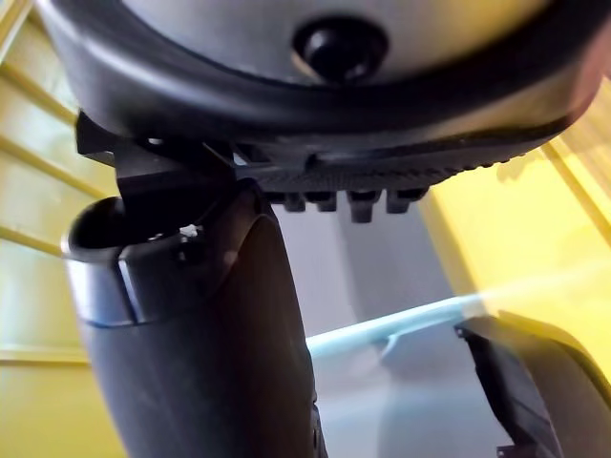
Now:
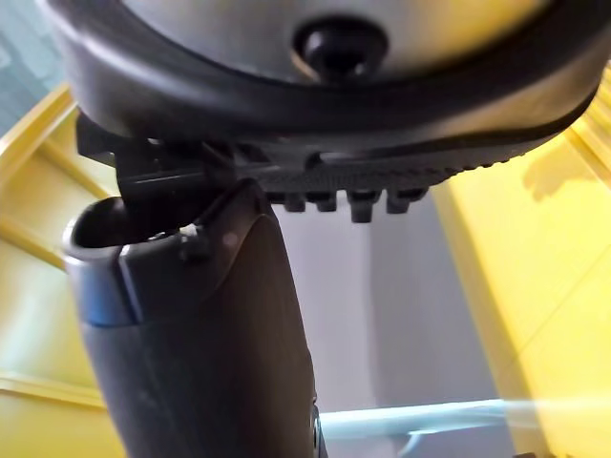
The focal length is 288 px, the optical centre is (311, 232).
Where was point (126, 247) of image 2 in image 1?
on the gripper
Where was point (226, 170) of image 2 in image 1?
on the gripper
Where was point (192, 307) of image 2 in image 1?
on the gripper
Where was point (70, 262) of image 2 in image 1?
on the gripper
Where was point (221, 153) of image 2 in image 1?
on the gripper
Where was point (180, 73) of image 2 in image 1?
on the gripper
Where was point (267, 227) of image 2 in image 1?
on the gripper
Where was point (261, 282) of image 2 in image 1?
on the gripper
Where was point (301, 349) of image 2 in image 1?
on the gripper
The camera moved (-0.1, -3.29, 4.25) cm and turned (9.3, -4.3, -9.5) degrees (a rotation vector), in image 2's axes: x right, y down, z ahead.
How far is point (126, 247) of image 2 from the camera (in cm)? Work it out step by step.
Same point in image 1: it moves with the camera, so can't triangulate
Depth ≈ 5.5 cm
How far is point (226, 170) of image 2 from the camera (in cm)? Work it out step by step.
Same point in image 1: it moves with the camera, so can't triangulate
Depth ≈ 7.1 cm
